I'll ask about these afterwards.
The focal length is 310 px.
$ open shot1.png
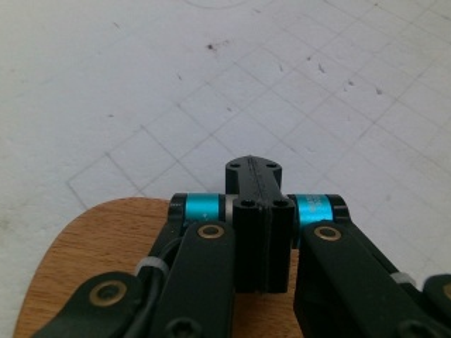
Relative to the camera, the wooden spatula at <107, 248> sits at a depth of 3.7 inches.
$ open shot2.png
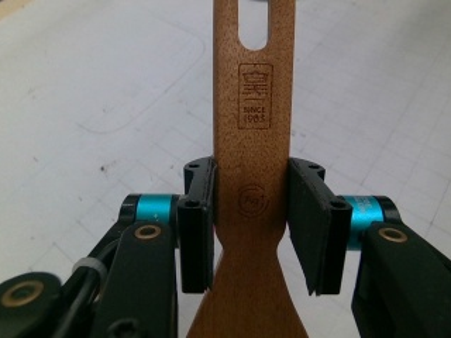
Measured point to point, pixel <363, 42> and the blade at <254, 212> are 10.6 inches apart.
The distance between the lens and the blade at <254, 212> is 3.6 inches.
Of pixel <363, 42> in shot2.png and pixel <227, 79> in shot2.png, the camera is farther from pixel <363, 42> in shot2.png.
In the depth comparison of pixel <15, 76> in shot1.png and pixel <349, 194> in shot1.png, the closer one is pixel <349, 194> in shot1.png.
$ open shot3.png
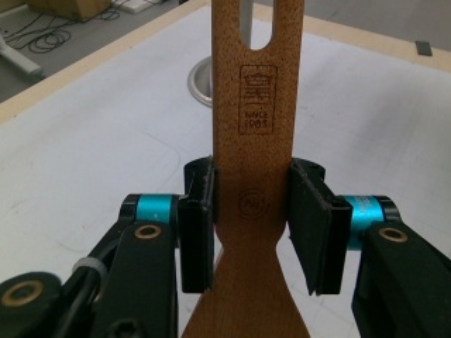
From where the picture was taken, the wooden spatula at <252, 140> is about 3.4 inches away.
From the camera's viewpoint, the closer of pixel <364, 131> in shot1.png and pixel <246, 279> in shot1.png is pixel <246, 279> in shot1.png.
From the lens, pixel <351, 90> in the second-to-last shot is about 10.2 inches away.
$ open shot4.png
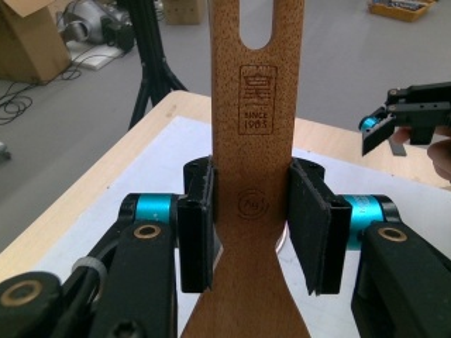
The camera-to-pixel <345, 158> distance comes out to 19.6 inches.
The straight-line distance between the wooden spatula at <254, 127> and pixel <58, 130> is 68.6 inches.
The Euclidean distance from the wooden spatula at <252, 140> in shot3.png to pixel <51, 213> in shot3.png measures 10.5 inches.
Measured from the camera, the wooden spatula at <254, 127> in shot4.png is 3.6 inches away.
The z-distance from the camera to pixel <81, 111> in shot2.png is 10.2 inches.
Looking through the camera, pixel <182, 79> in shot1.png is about 6.0 inches away.
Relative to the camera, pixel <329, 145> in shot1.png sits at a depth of 5.3 inches.
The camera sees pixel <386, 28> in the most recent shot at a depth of 87.3 inches.
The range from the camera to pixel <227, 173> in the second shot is 3.5 inches.
